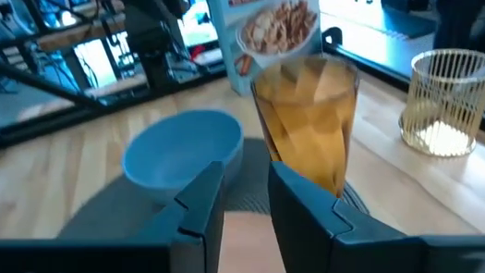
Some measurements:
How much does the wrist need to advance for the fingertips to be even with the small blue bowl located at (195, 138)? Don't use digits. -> thirty centimetres
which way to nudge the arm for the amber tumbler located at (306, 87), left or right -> right
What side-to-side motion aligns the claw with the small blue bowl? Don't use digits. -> left five centimetres
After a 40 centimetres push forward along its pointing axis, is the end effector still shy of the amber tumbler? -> no
